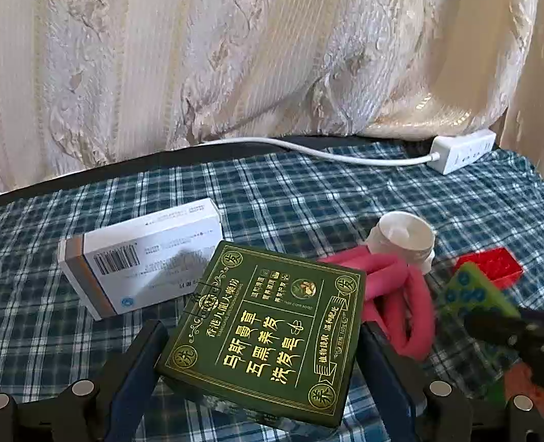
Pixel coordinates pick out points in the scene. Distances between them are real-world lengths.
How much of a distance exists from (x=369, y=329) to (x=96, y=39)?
0.360 m

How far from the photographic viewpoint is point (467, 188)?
34.6 centimetres

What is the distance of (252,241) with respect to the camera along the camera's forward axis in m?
0.256

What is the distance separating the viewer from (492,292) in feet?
0.493

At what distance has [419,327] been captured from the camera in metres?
0.166

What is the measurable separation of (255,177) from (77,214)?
194mm

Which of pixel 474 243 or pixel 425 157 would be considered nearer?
pixel 474 243

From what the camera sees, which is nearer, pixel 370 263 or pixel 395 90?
pixel 370 263

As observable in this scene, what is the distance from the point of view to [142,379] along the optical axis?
82 mm

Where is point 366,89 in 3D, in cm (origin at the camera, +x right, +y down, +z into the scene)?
(10.9, -15.2, 32.8)

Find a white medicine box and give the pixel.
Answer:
[142,260]

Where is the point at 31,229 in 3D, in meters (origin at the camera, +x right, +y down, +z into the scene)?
(-0.252, 0.005, 0.262)

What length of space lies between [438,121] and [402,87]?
0.078m

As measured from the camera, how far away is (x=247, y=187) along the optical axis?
32.2 cm

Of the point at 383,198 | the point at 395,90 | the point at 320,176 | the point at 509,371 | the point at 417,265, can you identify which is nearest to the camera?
the point at 509,371

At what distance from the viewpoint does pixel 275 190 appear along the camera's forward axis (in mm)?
320

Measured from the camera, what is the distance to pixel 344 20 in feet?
0.855

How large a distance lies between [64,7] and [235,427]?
0.384m
